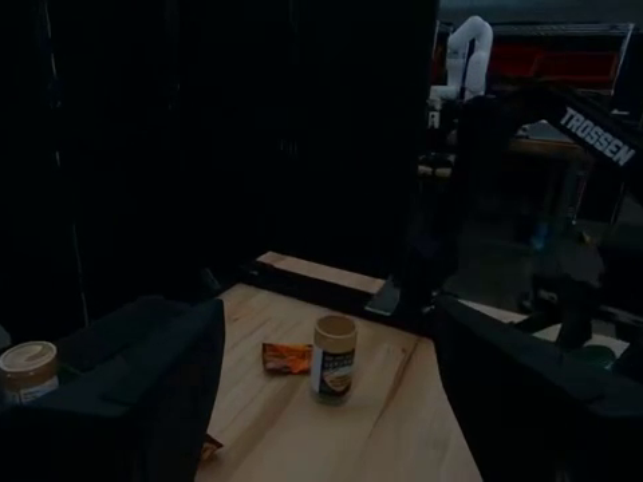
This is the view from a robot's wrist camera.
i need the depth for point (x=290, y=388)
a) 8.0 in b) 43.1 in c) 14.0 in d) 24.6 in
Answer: d) 24.6 in
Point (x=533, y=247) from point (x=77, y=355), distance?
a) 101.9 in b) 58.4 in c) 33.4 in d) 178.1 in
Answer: a) 101.9 in
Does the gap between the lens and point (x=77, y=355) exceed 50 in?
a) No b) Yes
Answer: a) No
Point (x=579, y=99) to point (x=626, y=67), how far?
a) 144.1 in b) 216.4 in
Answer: a) 144.1 in
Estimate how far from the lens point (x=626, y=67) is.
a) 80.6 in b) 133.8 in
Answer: b) 133.8 in
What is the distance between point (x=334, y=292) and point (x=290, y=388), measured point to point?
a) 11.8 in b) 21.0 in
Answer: a) 11.8 in
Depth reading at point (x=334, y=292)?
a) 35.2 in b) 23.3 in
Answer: a) 35.2 in
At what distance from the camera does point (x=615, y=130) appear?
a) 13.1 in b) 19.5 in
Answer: b) 19.5 in
